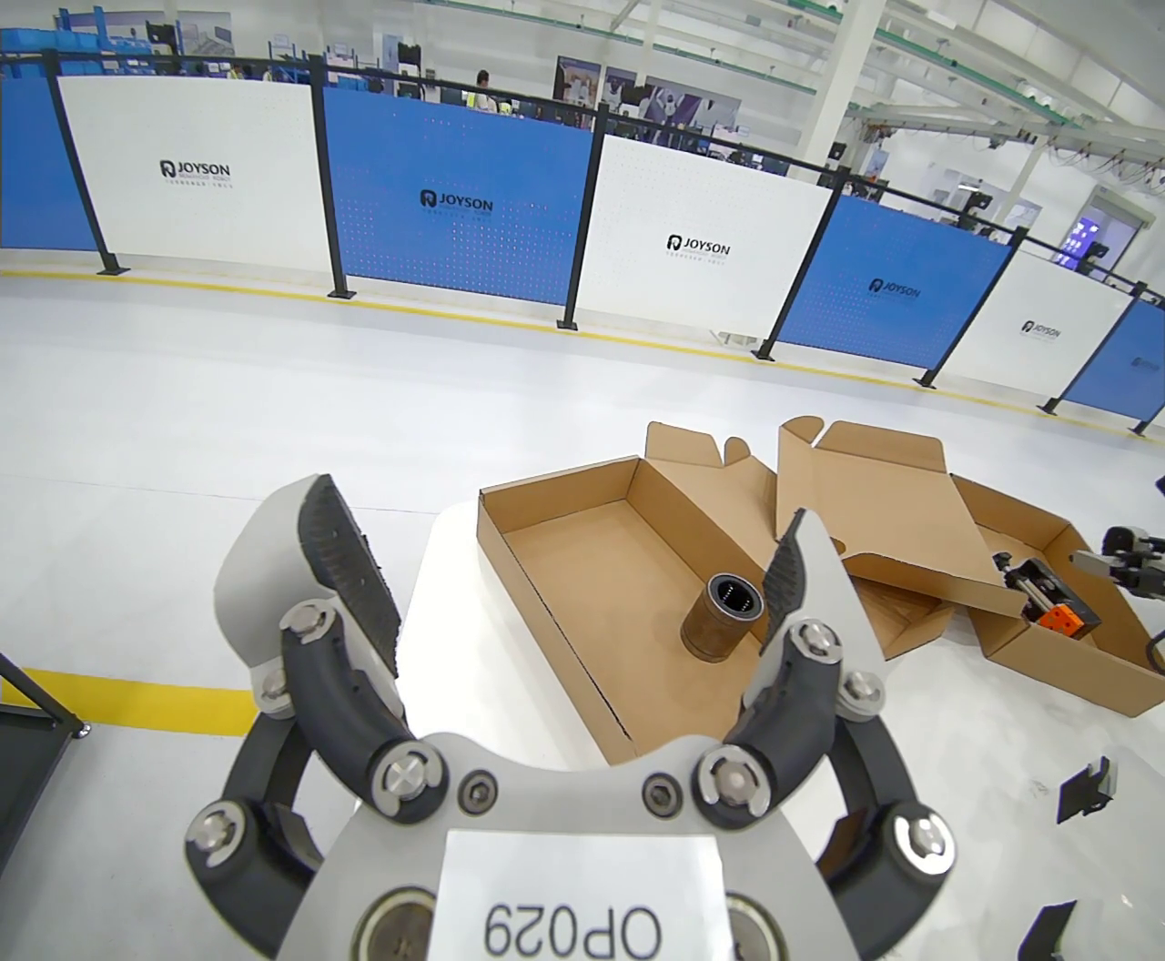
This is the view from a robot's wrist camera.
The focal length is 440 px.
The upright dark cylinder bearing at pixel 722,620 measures 4.9 centimeters across.
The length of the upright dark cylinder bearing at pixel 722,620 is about 8.4 centimeters.
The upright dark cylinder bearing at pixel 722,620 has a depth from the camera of 36.5 centimeters.
